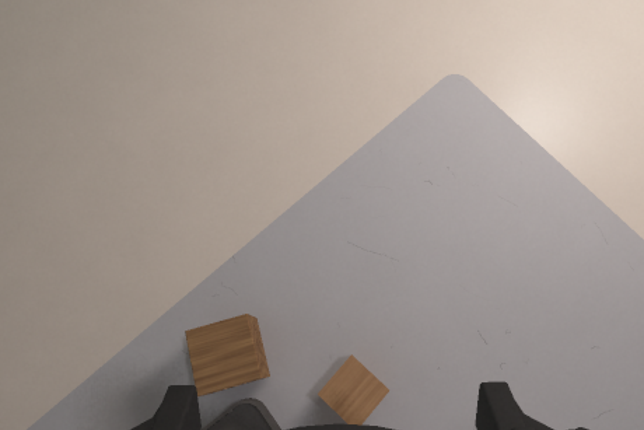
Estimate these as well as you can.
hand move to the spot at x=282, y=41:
43 millimeters left, 77 millimeters up and 323 millimeters forward
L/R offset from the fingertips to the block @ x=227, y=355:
66 millimeters left
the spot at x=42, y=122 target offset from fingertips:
229 millimeters left, 20 millimeters up and 281 millimeters forward
